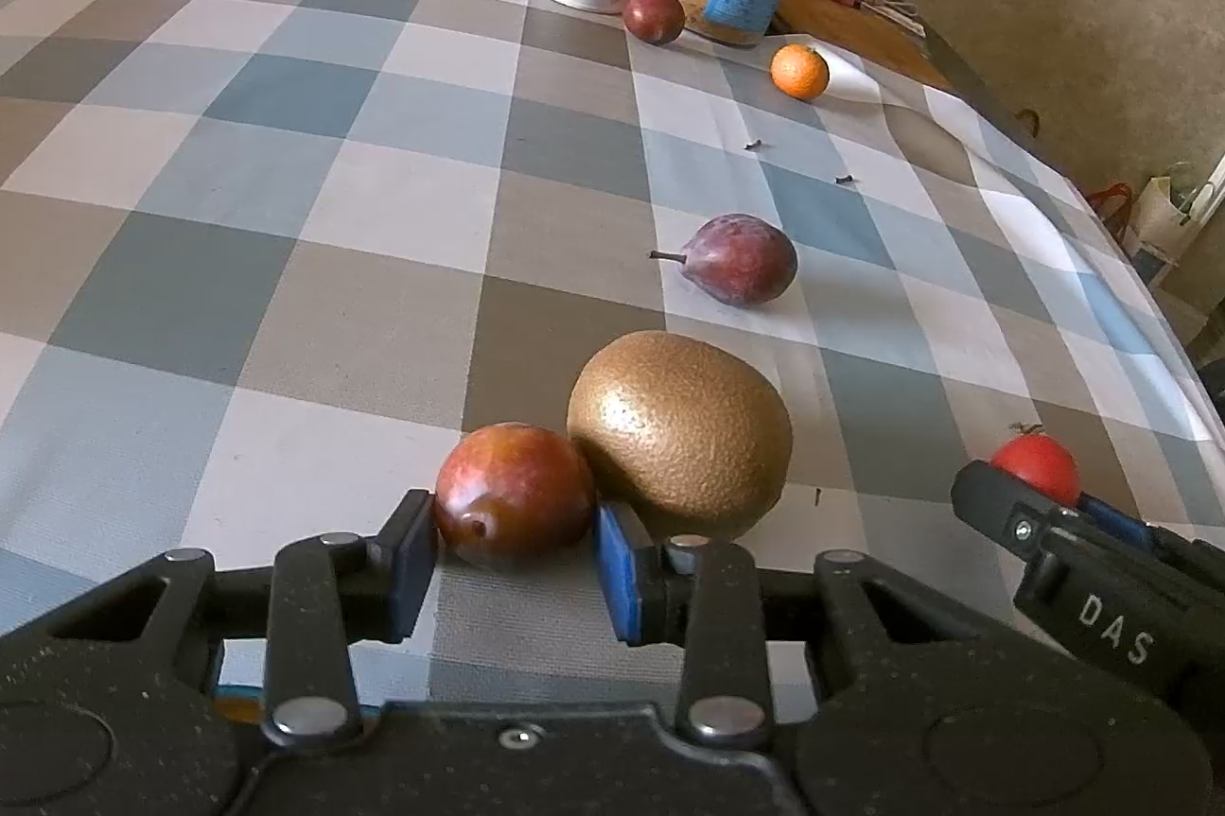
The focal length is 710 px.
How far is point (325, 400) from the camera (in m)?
0.19
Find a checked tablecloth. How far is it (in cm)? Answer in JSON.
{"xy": [137, 256], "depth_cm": 21.0}
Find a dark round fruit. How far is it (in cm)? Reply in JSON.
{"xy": [653, 14], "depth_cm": 39.6}
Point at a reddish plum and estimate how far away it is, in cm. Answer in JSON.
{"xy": [516, 494], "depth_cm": 14.4}
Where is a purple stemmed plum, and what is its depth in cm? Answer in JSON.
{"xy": [741, 256], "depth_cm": 23.6}
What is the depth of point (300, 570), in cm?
9.0
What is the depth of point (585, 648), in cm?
16.0
